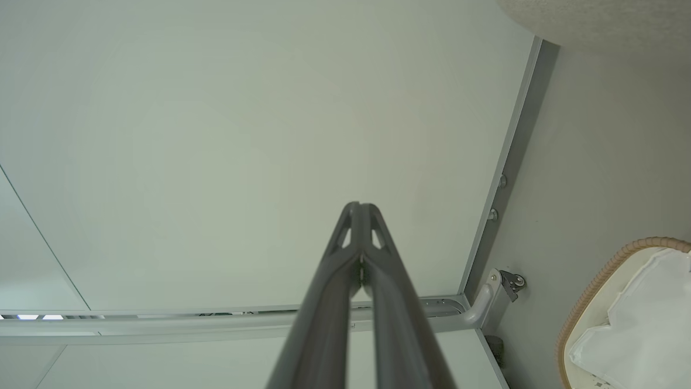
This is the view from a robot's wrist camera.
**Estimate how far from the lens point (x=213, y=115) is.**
59.4 cm.

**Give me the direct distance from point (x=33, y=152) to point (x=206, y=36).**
47.4 cm.

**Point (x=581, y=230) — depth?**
54.2 cm.

